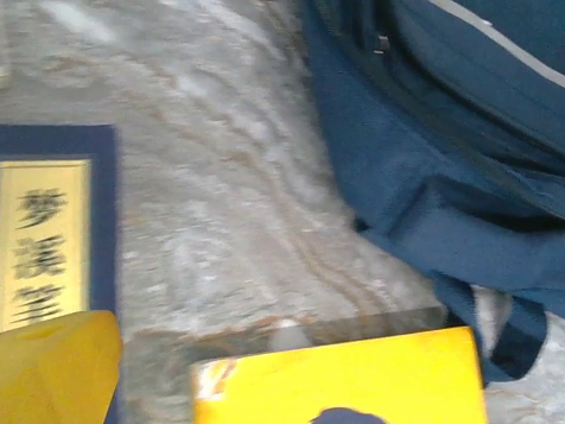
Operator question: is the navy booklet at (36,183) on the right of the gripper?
No
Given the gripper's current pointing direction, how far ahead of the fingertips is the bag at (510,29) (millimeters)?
225 millimeters
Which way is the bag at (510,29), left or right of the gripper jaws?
Right
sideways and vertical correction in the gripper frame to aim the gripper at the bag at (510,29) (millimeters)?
Right by 99 millimeters, then up by 21 millimeters
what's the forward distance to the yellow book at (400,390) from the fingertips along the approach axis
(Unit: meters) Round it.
0.08 meters
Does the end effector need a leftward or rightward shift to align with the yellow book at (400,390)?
Right
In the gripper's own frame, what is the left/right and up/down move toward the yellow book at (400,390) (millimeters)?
Right by 25 millimeters, then down by 123 millimeters
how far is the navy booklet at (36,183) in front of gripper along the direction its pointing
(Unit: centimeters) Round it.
9 centimeters
